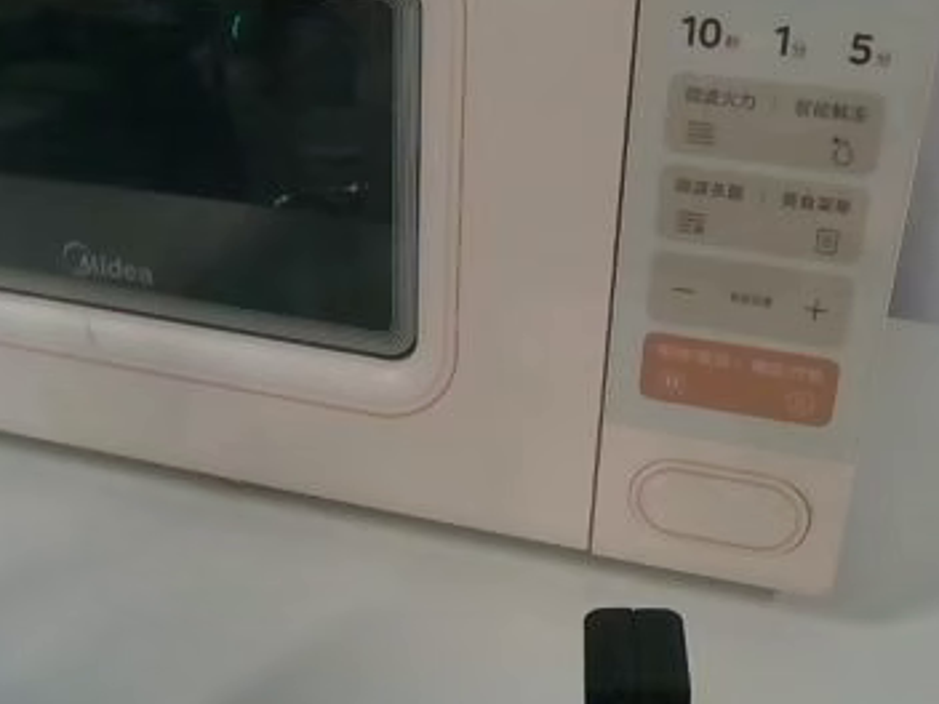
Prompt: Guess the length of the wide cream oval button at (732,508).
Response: roughly 2.2in

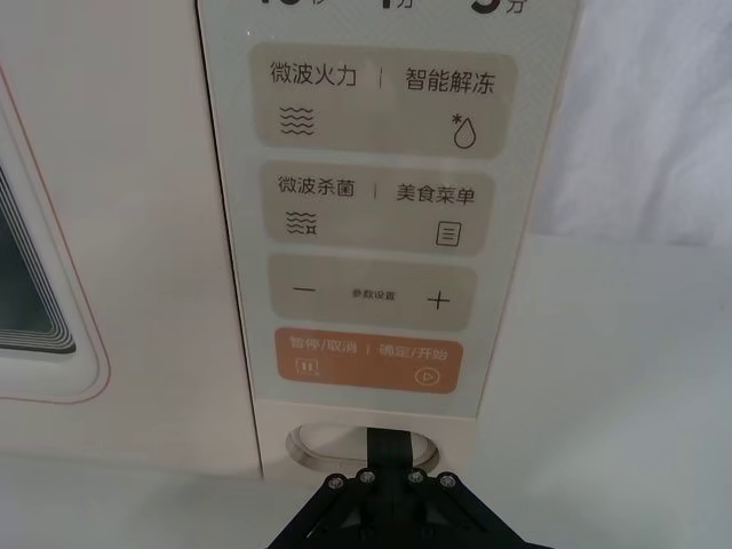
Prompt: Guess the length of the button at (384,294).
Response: roughly 2.3in

